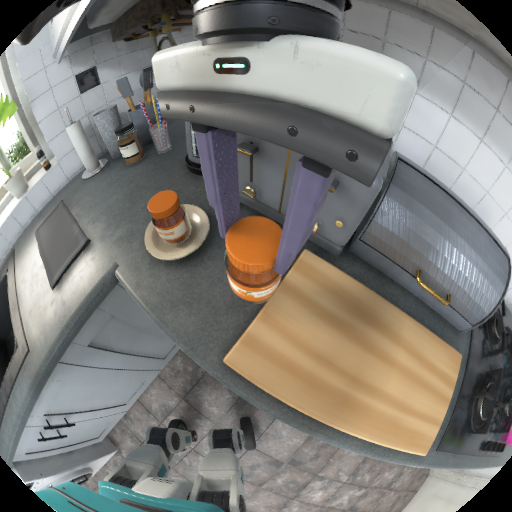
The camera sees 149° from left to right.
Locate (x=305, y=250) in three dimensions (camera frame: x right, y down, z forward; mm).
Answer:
(90, -10, 349)

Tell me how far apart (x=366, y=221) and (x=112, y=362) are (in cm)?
82.5

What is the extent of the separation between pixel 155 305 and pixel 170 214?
15.9 centimetres

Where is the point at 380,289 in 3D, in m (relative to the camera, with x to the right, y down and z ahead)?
(0.245, 0.066, 0.327)

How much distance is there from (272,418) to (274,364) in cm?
100.6

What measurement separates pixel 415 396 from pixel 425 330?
5.16 inches

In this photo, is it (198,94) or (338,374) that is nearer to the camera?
(198,94)

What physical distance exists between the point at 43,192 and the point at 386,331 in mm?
1177

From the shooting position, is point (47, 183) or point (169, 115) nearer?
point (169, 115)

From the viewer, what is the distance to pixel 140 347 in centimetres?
60.7

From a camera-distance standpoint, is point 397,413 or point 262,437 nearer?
point 397,413

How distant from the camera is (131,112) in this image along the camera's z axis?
0.471 m

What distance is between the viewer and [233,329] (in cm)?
29.0

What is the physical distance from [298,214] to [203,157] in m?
0.078

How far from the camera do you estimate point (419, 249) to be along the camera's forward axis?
0.861 feet

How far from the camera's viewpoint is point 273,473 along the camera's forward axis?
64.8 cm

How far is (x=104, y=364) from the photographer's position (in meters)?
0.435

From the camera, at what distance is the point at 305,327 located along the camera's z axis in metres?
0.278

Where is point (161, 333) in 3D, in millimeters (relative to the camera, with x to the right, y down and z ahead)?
(-384, 315, 689)

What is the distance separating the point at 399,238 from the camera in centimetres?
27.9

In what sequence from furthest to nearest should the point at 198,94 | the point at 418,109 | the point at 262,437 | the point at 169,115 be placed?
the point at 262,437 → the point at 418,109 → the point at 169,115 → the point at 198,94

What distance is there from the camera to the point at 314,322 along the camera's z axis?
28.2 cm

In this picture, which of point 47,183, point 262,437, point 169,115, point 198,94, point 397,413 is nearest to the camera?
point 198,94
